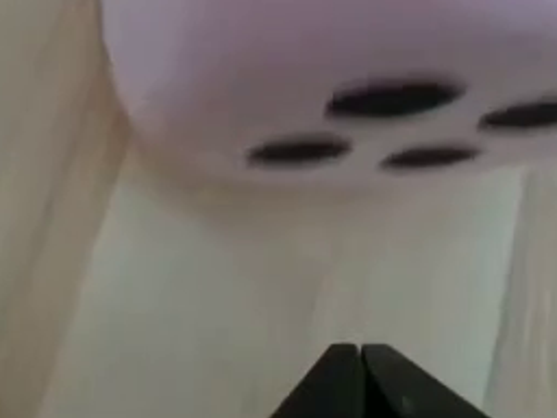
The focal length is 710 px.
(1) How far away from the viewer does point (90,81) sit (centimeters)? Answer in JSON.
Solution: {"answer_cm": 13.1}
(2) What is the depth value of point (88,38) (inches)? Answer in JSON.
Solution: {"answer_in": 5.2}
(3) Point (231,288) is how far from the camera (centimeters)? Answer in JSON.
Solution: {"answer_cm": 13.3}
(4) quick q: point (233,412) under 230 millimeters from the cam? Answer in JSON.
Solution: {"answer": true}
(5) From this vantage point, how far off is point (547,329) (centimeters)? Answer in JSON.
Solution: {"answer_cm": 15.8}
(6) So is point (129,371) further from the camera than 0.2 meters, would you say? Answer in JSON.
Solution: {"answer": false}
